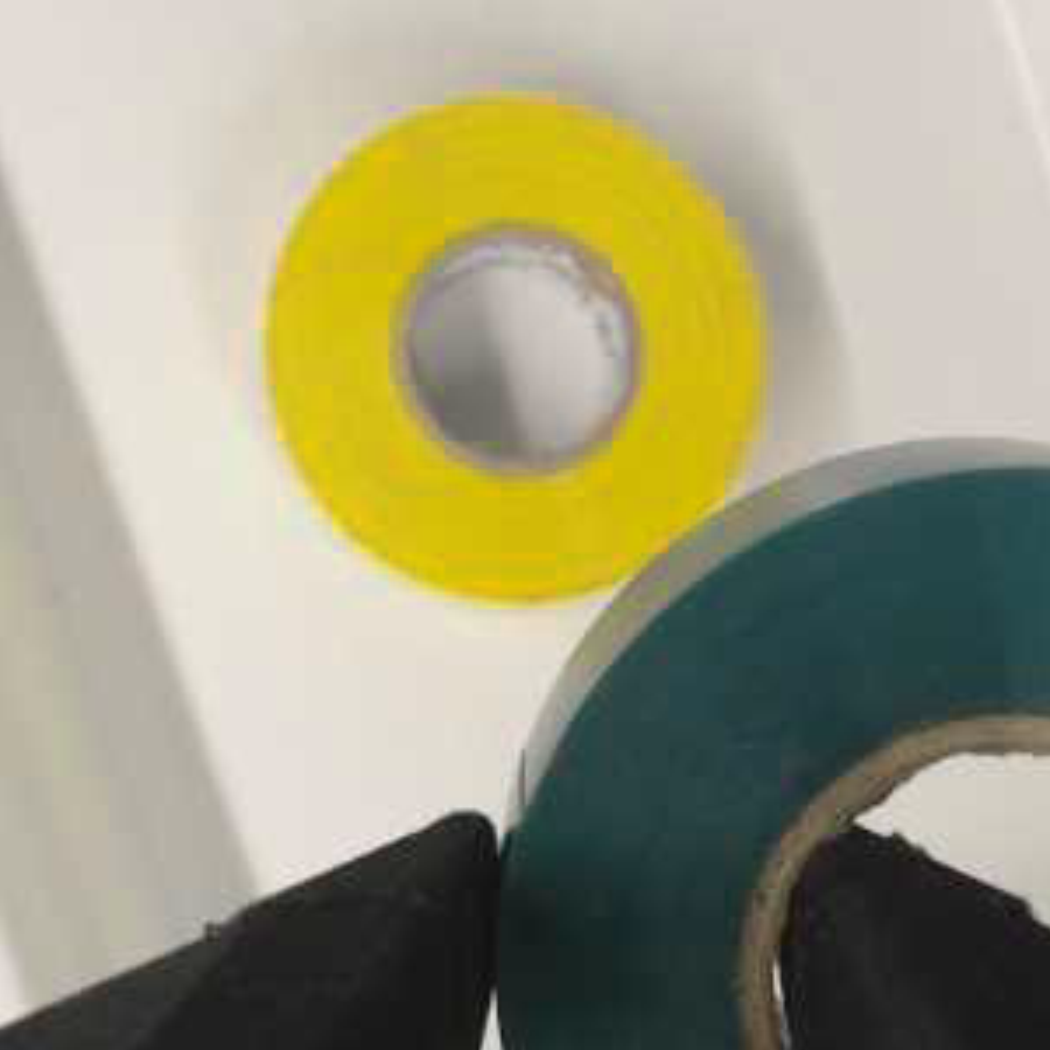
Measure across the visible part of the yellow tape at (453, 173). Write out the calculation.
Actual size ≈ 7.2 cm
Opposite edges: (340, 522), (689, 173)
Size in pixels = √((689 - 340)² + (522 - 173)²) = 494 px
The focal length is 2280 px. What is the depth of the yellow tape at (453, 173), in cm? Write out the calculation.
Depth = focal length × actual size / size in pixels = 2280 × 7.2 / 494 = 33.2 cm
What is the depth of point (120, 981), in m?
0.117
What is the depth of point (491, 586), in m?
0.332
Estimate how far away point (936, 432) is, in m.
0.362
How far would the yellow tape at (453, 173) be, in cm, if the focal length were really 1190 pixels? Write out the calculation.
Depth = focal length × actual size / size in pixels = 1190 × 7.2 / 494 = 17.3 cm
